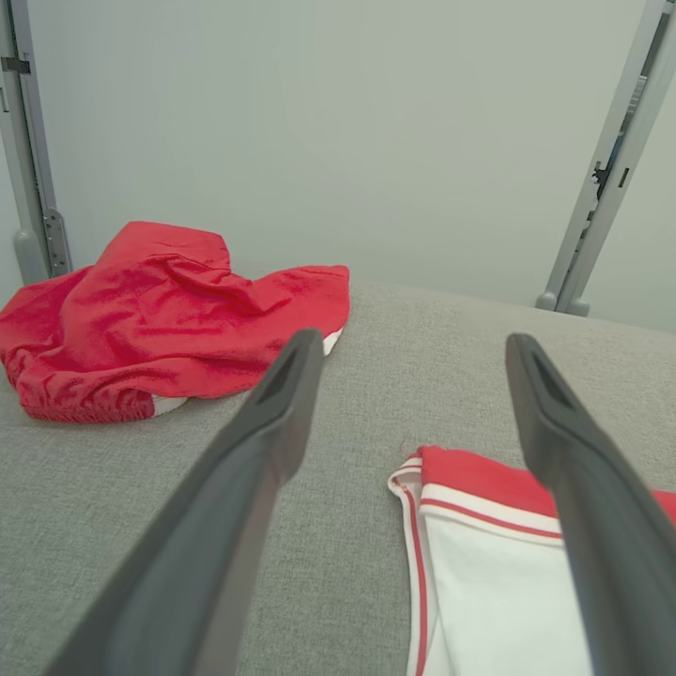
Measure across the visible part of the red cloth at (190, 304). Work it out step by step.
True size ~ 26.3 cm
Opposite edges: (0, 359), (327, 266)
Size in the image = sqrt((327 - 0)**2 + (359 - 266)**2) = 340 px
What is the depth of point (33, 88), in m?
0.752
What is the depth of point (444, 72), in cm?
74.2
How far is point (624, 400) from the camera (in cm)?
38.8
